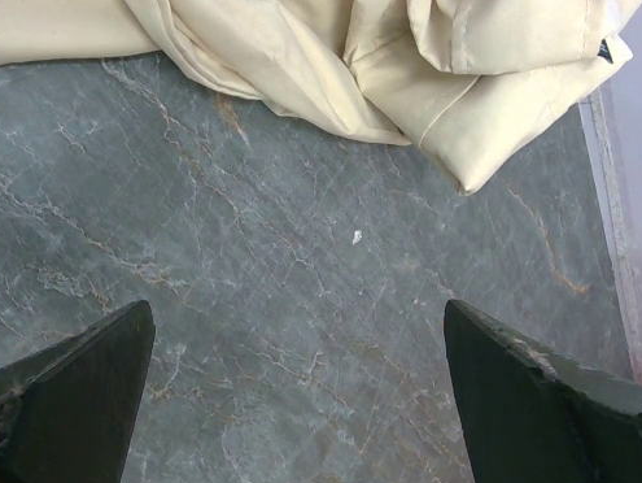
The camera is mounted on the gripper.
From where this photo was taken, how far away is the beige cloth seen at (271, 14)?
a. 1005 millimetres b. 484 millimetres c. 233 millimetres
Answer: c
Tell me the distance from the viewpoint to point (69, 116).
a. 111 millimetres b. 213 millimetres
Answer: b
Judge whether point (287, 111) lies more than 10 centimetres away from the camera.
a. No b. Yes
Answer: b
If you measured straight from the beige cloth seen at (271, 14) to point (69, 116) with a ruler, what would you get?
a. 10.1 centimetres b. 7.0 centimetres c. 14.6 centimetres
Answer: a
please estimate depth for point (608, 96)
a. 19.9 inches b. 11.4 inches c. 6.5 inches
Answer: a
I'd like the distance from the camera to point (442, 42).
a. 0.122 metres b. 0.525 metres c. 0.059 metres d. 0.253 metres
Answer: d
